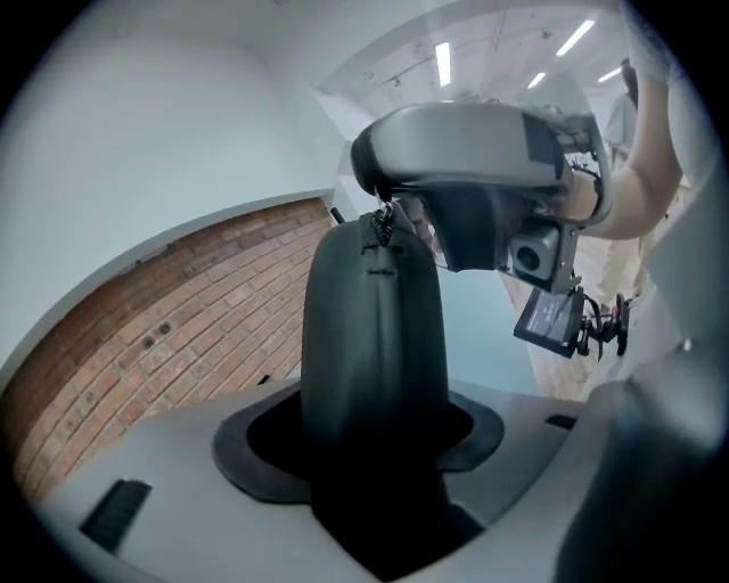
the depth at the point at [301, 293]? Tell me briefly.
Somewhere near 886 millimeters.
